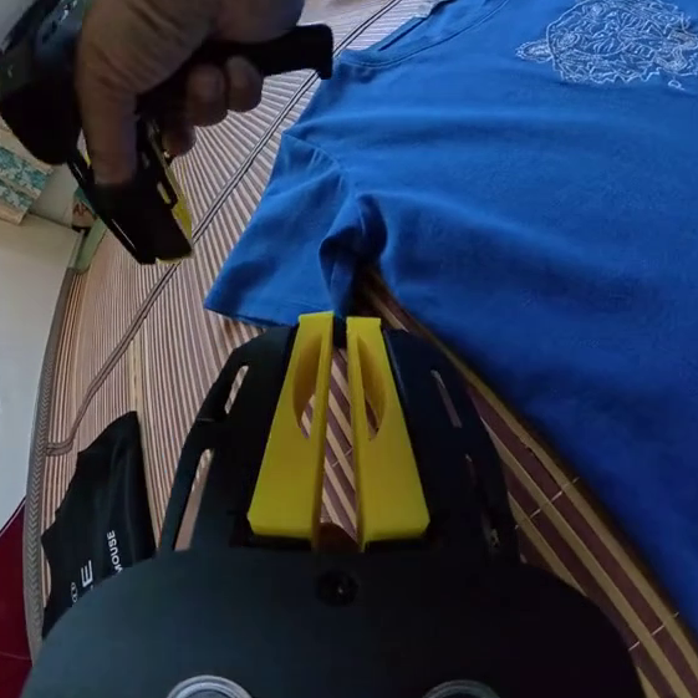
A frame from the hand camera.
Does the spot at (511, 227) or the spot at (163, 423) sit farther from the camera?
The spot at (163, 423)

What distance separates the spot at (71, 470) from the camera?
80.6 centimeters

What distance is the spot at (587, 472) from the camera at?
17.5 centimeters

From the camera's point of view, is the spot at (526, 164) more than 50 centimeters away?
No

